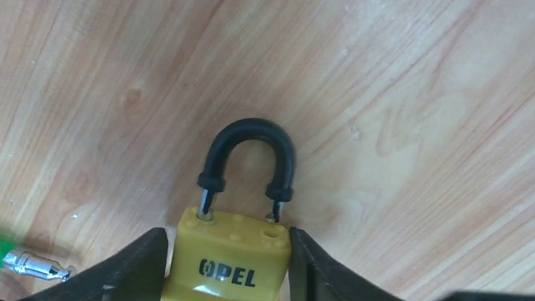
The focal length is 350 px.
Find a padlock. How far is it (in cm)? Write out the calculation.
Pixel: (230, 254)
Edges: (185, 209), (286, 228)
Span in the image = √((286 − 185)² + (228 − 209)²) = 103 px
True span ≈ 4.0 cm
Depth = focal length × true span / span in the image = 350 × 4.0 / 103 = 13.6 cm
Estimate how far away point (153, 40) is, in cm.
12.2
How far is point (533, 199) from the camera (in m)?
0.130
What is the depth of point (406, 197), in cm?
13.6
